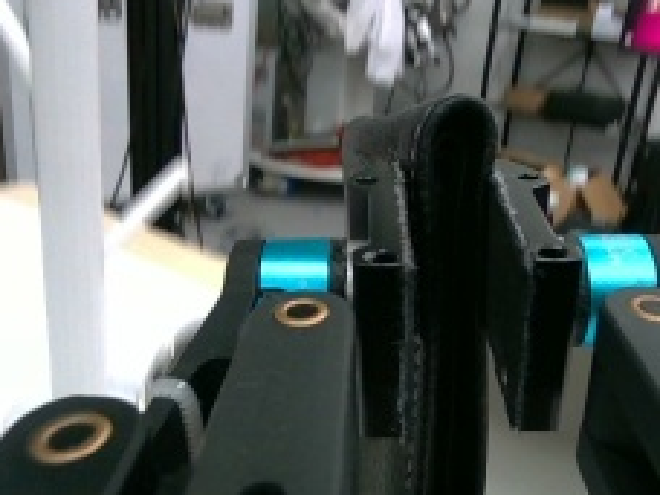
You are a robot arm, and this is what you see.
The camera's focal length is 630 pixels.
The spot at (36, 302) and the spot at (542, 18): which one is nearer to the camera?
[A] the spot at (542, 18)
[B] the spot at (36, 302)
Answer:
[B] the spot at (36, 302)
how far apart the spot at (247, 143) and the spot at (635, 157)
[A] 0.80 m
[B] 1.54 m
Answer:
[B] 1.54 m
which is deeper the spot at (183, 123) or the spot at (612, 151)
[A] the spot at (612, 151)
[B] the spot at (183, 123)
Answer:
[A] the spot at (612, 151)
How long would a straight line from the spot at (183, 123) to the spot at (36, 302) be?
[A] 1.84 m
[B] 1.01 m
Answer:
[B] 1.01 m
Taking depth into account, what's the distance between the spot at (612, 151) and the spot at (542, 18)?
[A] 0.67 m
[B] 1.03 m
Answer:
[A] 0.67 m
